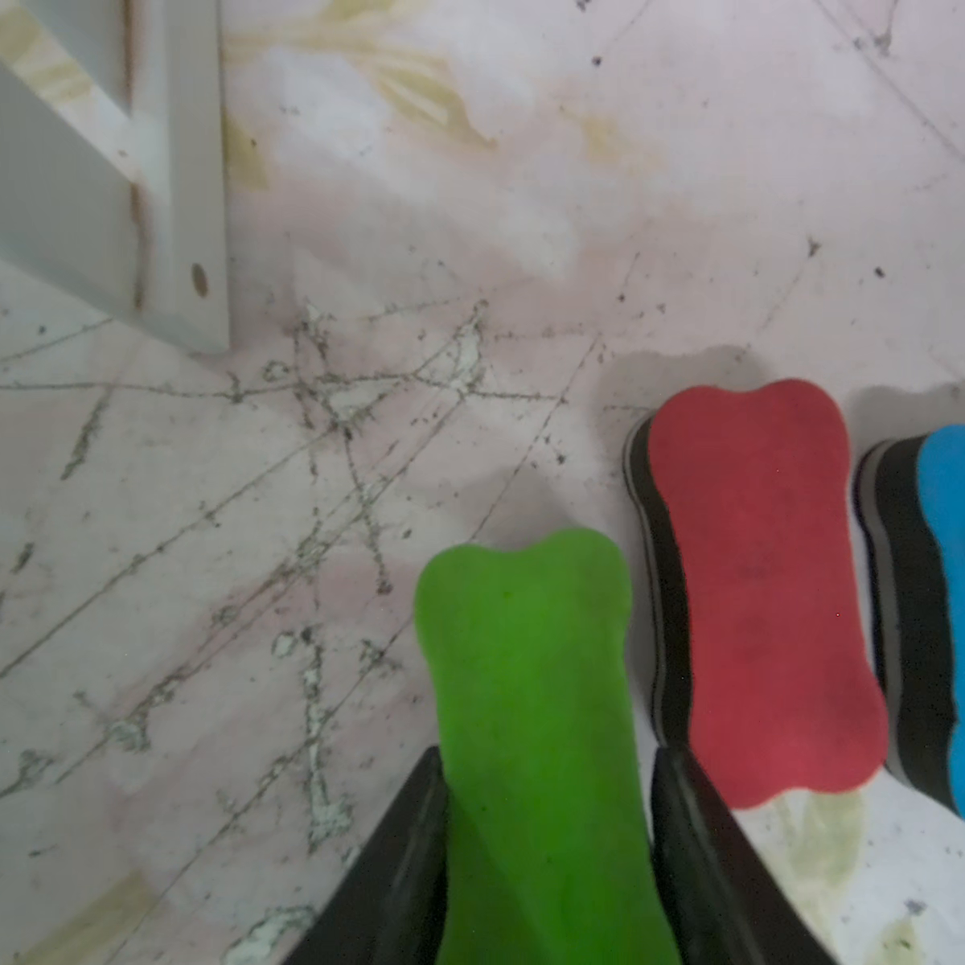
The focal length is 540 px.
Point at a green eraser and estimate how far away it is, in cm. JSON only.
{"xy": [520, 618], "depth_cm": 9.0}
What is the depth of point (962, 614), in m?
0.101
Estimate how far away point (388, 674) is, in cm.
10.7
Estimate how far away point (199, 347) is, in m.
0.102
